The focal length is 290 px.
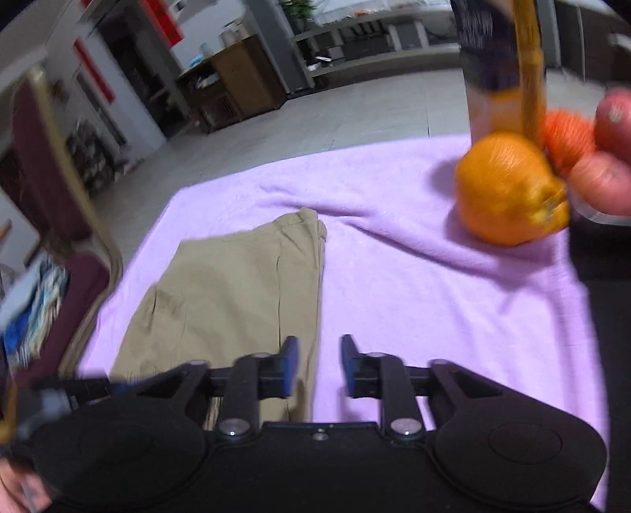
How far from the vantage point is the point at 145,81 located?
263.4cm

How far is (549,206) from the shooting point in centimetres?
15.1

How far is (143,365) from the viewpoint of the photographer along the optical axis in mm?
278

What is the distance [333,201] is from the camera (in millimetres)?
331

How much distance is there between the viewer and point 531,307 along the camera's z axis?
18.5 centimetres

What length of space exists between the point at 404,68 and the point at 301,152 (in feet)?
3.572

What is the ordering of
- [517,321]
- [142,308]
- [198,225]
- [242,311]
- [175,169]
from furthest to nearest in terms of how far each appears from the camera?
[175,169], [198,225], [142,308], [242,311], [517,321]

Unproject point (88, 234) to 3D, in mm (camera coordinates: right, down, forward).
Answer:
(-486, -78, 464)

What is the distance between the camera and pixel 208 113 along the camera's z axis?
2.074 m

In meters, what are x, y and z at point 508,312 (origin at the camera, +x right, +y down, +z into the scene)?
(0.144, 0.031, 0.192)

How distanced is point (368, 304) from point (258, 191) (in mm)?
272

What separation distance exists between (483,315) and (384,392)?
0.547 feet

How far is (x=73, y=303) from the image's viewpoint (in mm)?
402

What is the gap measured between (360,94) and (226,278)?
174.0cm

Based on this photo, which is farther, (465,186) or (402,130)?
(402,130)

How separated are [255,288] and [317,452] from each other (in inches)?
9.31

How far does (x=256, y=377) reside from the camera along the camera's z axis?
8.0 centimetres

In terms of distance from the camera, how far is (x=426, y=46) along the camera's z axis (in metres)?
1.369

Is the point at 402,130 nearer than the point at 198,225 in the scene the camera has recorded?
No

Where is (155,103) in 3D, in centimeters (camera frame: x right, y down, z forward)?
(-214.2, -217.6, 288.5)

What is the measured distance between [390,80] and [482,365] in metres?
1.989

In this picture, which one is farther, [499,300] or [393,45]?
[393,45]

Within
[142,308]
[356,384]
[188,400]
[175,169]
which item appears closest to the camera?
[188,400]
